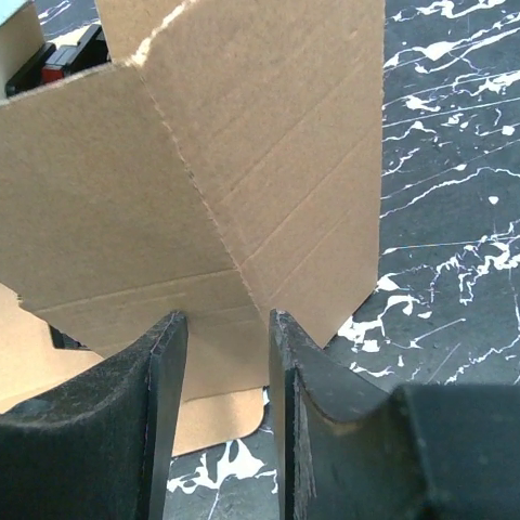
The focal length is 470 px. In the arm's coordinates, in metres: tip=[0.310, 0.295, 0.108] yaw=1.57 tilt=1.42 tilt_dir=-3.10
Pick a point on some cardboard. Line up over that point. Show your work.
Cardboard: pixel (160, 186)
Where the gripper would land: (248, 354)
Gap right in the picture ~ 0.003 m
Gap up in the picture ~ 0.006 m
Picture right, in the arm's axes = (cos(yaw), sin(yaw)) = (cos(1.57), sin(1.57)) = (0.001, 1.000)
Picture up, in the arm's axes = (-sin(yaw), cos(yaw)) = (-1.000, 0.001)
Move = gap right * picture right + gap up * picture up = 0.003 * (0.001, 1.000) + 0.006 * (-1.000, 0.001) = (-0.006, 0.003) m
New position = tip + move = (0.310, 0.295) + (-0.006, 0.003) = (0.304, 0.298) m
Length of the move = sqrt((-0.006)**2 + 0.003**2) = 0.007 m
Already lined up (within 0.02 m)? 0.007 < 0.02, so yes
